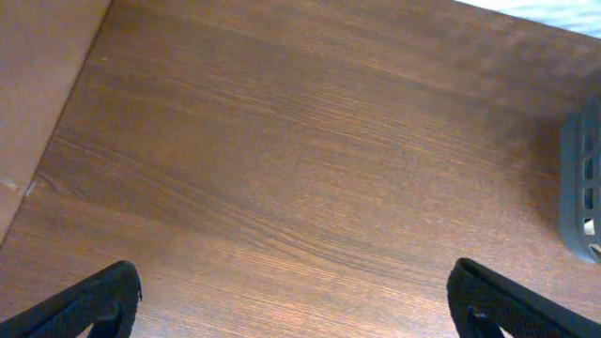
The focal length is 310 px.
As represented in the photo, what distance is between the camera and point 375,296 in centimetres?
36.9

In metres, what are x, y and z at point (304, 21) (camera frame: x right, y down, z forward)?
(0.005, -0.216, 0.440)

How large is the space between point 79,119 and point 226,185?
21.4 centimetres

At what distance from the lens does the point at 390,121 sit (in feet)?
1.362

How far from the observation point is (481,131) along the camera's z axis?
41.8cm

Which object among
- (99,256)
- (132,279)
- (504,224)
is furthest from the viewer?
(504,224)

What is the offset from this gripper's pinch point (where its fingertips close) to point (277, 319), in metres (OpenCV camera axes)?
(-0.027, 0.143, 0.263)

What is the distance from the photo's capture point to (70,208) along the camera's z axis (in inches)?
14.65

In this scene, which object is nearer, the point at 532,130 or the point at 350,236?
the point at 350,236

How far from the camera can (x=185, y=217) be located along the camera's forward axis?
0.377 meters

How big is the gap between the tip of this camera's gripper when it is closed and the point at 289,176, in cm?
29.9

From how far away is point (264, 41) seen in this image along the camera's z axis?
1.414ft

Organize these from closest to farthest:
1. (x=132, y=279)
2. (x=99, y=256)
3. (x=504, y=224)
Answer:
(x=132, y=279)
(x=99, y=256)
(x=504, y=224)

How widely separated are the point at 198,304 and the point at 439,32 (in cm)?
49.4

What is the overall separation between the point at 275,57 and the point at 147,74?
17.6 centimetres

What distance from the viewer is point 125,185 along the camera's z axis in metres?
0.381

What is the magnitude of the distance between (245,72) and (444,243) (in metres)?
0.346

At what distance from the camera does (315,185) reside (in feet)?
1.288

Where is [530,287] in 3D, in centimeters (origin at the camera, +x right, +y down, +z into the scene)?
(28.8, 14.8, 37.9)

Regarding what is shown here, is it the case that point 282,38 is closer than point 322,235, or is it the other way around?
point 322,235

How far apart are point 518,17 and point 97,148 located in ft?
2.069

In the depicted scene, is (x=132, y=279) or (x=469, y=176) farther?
(x=469, y=176)

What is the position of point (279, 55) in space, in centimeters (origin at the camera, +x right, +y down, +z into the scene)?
(-3.1, -16.0, 42.7)

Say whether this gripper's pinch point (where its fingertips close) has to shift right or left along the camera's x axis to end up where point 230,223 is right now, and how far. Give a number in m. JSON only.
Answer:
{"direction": "left", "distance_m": 0.087}

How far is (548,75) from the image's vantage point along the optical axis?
1.444ft

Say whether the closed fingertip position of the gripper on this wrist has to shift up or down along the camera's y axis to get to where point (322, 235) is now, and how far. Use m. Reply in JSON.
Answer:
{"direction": "down", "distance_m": 0.048}

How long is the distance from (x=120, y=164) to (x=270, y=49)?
9.93 inches
